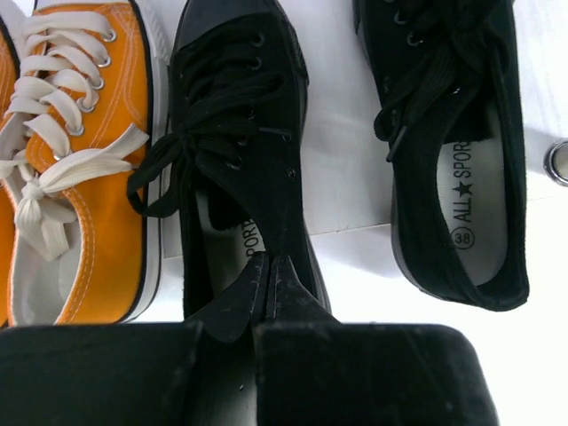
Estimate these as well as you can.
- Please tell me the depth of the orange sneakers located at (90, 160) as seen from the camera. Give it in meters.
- Maybe 0.181 meters.
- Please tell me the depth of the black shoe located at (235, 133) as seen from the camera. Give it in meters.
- Maybe 0.170 meters.
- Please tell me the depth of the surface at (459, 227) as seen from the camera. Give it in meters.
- Maybe 0.196 meters.
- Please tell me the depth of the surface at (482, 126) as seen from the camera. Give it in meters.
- Maybe 0.190 meters.
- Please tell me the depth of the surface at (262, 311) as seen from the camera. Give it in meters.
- Maybe 0.082 meters.
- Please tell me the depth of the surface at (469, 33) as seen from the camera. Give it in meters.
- Maybe 0.150 meters.
